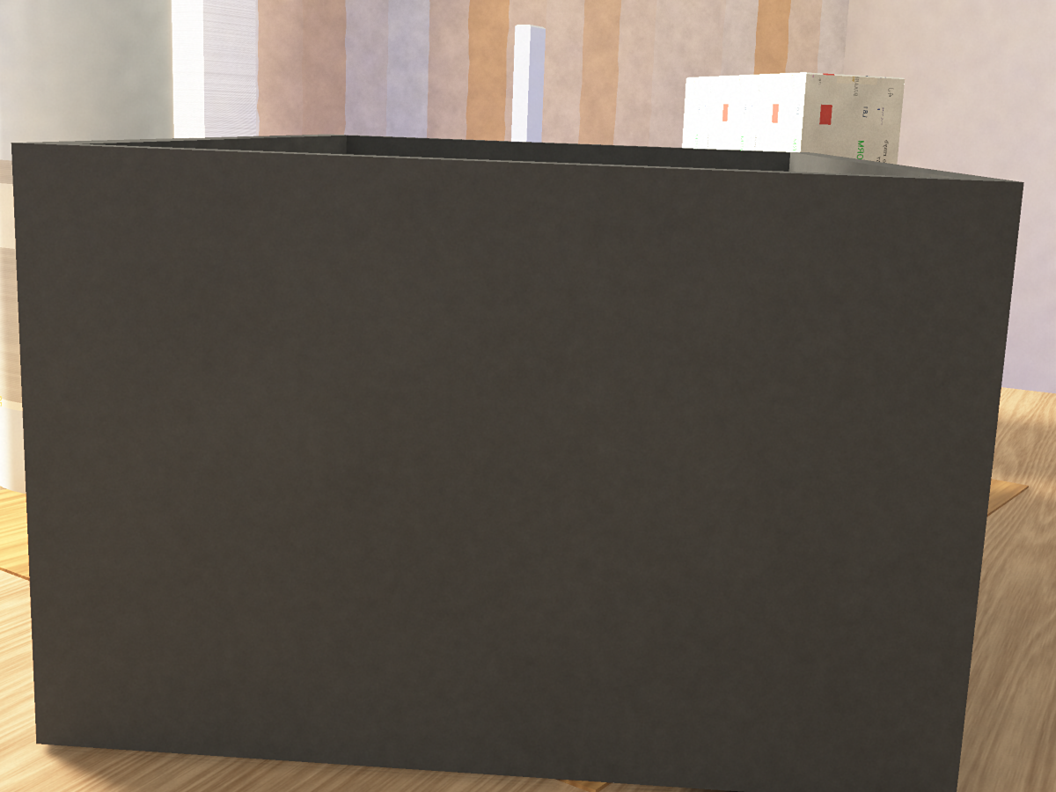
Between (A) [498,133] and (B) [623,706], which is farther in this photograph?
(A) [498,133]

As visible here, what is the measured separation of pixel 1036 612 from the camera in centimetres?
52.1

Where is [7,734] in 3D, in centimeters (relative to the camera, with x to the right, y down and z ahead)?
(-15.3, 9.9, 38.9)

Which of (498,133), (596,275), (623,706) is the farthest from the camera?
(498,133)

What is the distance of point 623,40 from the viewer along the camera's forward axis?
4.366 m

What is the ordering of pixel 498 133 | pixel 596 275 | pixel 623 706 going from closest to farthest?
pixel 596 275 → pixel 623 706 → pixel 498 133

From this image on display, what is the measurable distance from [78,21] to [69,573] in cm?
30.8

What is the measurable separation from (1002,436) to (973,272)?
528mm

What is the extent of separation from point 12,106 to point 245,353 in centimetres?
30.4

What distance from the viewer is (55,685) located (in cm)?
37.7

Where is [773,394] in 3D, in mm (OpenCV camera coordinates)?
(64, 0, 346)

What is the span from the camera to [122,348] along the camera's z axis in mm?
356

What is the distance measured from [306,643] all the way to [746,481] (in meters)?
0.130

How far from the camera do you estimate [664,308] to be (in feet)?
1.127

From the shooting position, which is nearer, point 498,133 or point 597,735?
point 597,735

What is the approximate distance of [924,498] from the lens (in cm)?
34.9

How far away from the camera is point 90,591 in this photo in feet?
1.216

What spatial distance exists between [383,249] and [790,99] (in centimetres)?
44.1

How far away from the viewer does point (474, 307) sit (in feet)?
1.139

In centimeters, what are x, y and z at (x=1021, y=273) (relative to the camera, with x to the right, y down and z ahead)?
(149.7, -37.2, 402.1)

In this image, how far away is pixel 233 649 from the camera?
371 mm

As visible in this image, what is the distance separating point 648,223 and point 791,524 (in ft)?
0.292

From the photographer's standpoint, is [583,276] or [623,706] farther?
[623,706]
